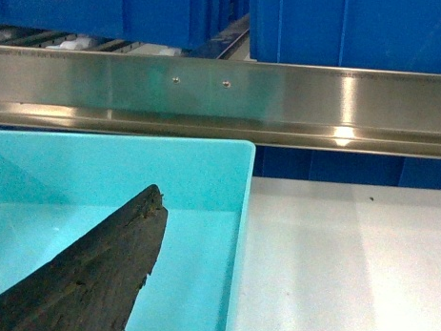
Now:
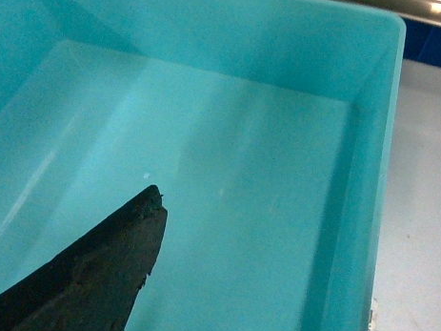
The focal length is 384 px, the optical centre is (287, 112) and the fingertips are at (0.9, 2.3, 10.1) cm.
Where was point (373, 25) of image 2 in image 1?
[235, 149]
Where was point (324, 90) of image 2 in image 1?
[215, 205]
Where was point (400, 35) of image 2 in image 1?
[252, 152]
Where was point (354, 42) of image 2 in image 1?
[228, 164]
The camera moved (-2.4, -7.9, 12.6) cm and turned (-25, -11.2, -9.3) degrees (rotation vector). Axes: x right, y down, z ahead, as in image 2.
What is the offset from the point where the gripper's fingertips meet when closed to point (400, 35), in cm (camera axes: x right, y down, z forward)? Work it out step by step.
In image 1: (252, 152)
Lens distortion: small
Corrected for the turn = (252, 152) rotated by (25, 11.2, 9.3) degrees = (336, -21)
Shift in x = 336 - 400 = -64 px
Pixels from centre = 336 - 287 = 49 px
Depth = (focal length × move right - pixels from centre × move ahead) / shift = (384 × (-2.4) - 49 × 12.6) / (-64) = (-921.6 - 617.4) / (-64) = -1539 / (-64) = 24.0 cm
Right of the camera = (x - centre x) × depth / focal length = (400 - 287) × 24.0 / 384 = 7.1 cm
Down from the camera = (y - centre y) × depth / focal length = (35 - 112) × 24.0 / 384 = -4.8 cm
From the fingertips = (right, down, depth) - fingertips = (7.1, -4.8, 24.0) - (0.9, 2.3, 10.1) = (6.2, -7.1, 13.9) cm
Between the fingers? no
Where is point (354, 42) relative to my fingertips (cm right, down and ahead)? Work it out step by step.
In image 1: (228, 164)
Lens distortion: small
Corrected for the turn = (228, 164) rotated by (25, 11.2, 9.3) degrees = (310, -11)
Shift in y = -11 - 42 = -53 px
Pixels from centre = -11 - 112 = -123 px
Depth = (focal length × move down - pixels from centre × move ahead) / shift = (384 × (-7.9) - (-123) × 12.6) / (-53) = (-3033.6 - (-1549.8)) / (-53) = -1483.8 / (-53) = 28.0 cm
Right of the camera = (x - centre x) × depth / focal length = (354 - 287) × 28.0 / 384 = 4.9 cm
Down from the camera = (y - centre y) × depth / focal length = (42 - 112) × 28.0 / 384 = -5.1 cm
From the fingertips = (right, down, depth) - fingertips = (4.9, -5.1, 28.0) - (0.9, 2.3, 10.1) = (4.0, -7.4, 17.9) cm
Between the fingers? no
